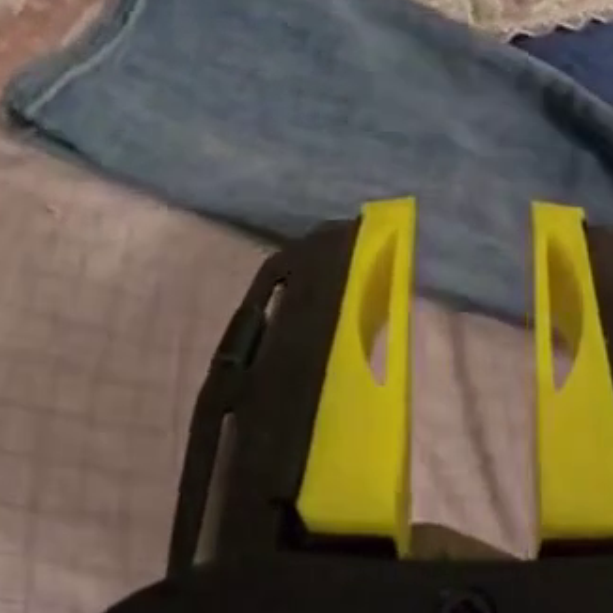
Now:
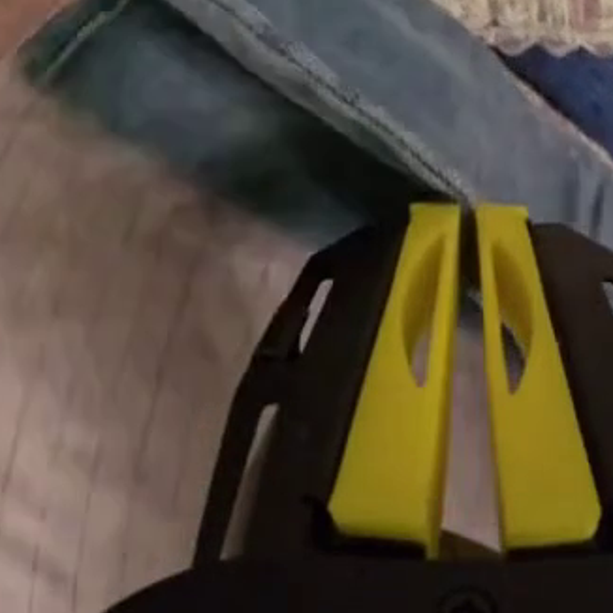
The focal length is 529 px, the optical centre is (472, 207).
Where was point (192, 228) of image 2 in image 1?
[181, 248]
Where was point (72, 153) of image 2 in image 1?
[60, 193]
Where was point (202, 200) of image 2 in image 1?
[188, 221]
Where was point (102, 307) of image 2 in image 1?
[110, 327]
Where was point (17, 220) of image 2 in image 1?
[14, 258]
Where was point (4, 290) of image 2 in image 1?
[8, 324]
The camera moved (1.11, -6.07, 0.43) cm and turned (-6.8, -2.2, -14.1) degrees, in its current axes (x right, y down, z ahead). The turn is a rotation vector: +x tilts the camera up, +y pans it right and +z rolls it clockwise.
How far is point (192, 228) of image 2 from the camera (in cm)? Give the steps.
In image 1: (181, 248)
Lens distortion: too large to triangulate
Depth by eye ≈ 27.0 cm
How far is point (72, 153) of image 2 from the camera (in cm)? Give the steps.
In image 1: (60, 193)
Lens distortion: too large to triangulate
Depth by eye ≈ 23.6 cm
